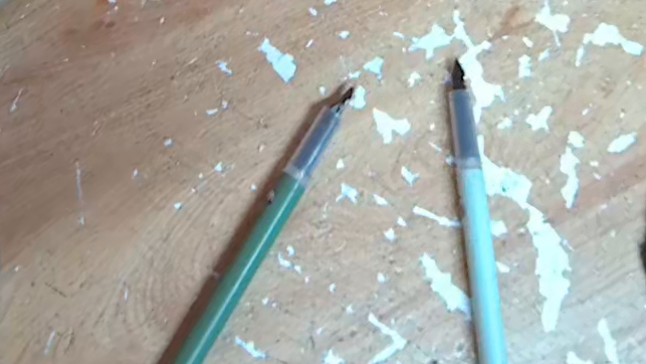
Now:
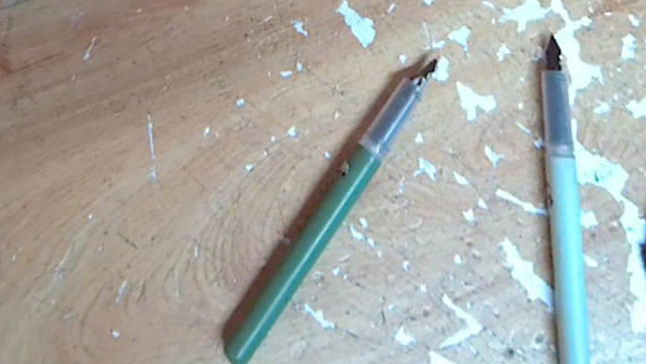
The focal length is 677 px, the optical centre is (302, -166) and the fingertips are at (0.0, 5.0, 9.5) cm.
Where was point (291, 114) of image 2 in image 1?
[218, 150]
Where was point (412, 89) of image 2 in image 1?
[332, 117]
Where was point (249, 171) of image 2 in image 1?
[178, 209]
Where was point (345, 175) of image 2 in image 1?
[271, 203]
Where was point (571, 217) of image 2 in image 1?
[482, 227]
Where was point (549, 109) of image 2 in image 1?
[458, 127]
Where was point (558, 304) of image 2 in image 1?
[475, 311]
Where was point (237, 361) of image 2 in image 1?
out of view
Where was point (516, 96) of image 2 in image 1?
[428, 117]
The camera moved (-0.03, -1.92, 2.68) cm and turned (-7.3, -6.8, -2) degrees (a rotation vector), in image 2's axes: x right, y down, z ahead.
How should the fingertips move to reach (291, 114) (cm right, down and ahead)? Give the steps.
Same point in image 1: (218, 150)
Lens distortion: small
Corrected for the turn = (218, 150) rotated by (7.3, 6.8, 2) degrees = (292, 47)
Parallax in y = 47 - 114 = -67 px
Pixels from centre = 47 - (-166) = 213 px
Depth = (focal length × move down - pixels from centre × move ahead) / parallax = (677 × (-1.92) - 213 × 2.68) / (-67) = (-1299.84 - 570.84) / (-67) = -1870.68 / (-67) = 27.9 cm
Right of the camera ≈ -0.4 cm
Down from the camera ≈ 10.8 cm
From the fingertips = (right, down, depth) - fingertips = (-0.4, 10.8, 27.9) - (0.0, 5.0, 9.5) = (-0.4, 5.8, 18.4) cm
If I closed now, would that point be between the fingertips? no
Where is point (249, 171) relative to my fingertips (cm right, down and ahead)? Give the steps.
Same point in image 1: (178, 209)
Lens distortion: small
Corrected for the turn = (178, 209) rotated by (7.3, 6.8, 2) degrees = (254, 96)
Parallax in y = 96 - 171 = -75 px
Pixels from centre = 96 - (-166) = 262 px
Depth = (focal length × move down - pixels from centre × move ahead) / parallax = (677 × (-1.92) - 262 × 2.68) / (-75) = (-1299.84 - 702.16) / (-75) = -2002 / (-75) = 26.7 cm
Right of the camera ≈ -2.1 cm
Down from the camera ≈ 12.5 cm
From the fingertips = (right, down, depth) - fingertips = (-2.1, 12.5, 26.7) - (0.0, 5.0, 9.5) = (-2.1, 7.5, 17.2) cm
If I closed now, would that point be between the fingertips? no
